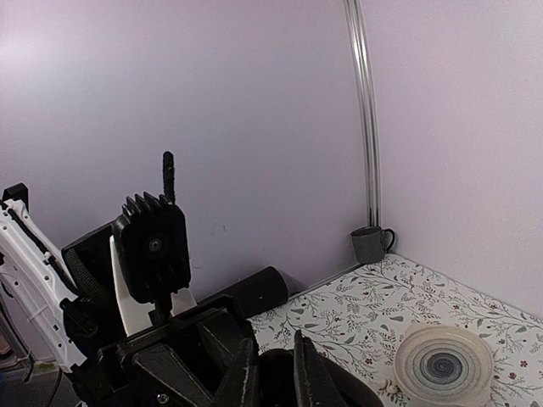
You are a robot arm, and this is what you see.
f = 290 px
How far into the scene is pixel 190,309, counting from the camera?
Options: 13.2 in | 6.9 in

6.9 in

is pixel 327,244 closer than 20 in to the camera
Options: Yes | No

No

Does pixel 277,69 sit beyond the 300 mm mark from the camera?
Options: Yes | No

Yes

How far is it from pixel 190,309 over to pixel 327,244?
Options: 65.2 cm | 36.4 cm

65.2 cm

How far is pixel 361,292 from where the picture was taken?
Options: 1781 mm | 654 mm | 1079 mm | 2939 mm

654 mm

